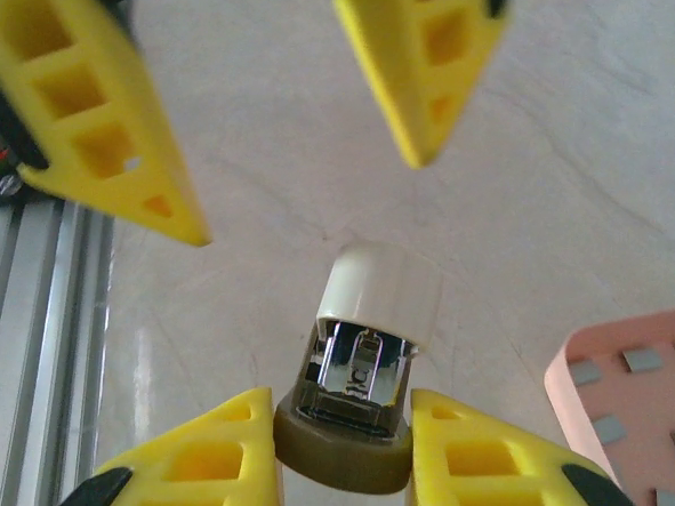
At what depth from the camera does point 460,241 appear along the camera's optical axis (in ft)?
1.05

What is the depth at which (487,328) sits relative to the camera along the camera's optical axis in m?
0.29

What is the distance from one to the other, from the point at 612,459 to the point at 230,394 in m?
0.21

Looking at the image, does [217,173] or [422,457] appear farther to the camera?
[217,173]

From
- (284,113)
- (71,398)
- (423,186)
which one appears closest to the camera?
(71,398)

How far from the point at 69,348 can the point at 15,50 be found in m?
0.24

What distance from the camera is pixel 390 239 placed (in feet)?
1.05

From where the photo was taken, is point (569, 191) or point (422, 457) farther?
point (569, 191)

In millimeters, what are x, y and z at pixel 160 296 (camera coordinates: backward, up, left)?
(-296, -29, 118)

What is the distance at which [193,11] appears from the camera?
0.47 meters

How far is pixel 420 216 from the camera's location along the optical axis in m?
0.33

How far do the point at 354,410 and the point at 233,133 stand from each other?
13.18 inches

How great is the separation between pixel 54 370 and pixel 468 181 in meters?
0.31

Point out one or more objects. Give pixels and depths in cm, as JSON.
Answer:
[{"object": "stapler", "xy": [364, 342], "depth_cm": 8.1}]

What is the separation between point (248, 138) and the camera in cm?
37.2

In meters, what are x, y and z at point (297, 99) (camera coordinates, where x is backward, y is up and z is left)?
(-0.397, 0.136, 0.035)

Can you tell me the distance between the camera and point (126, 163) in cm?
9.8

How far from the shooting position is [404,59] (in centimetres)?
9.6
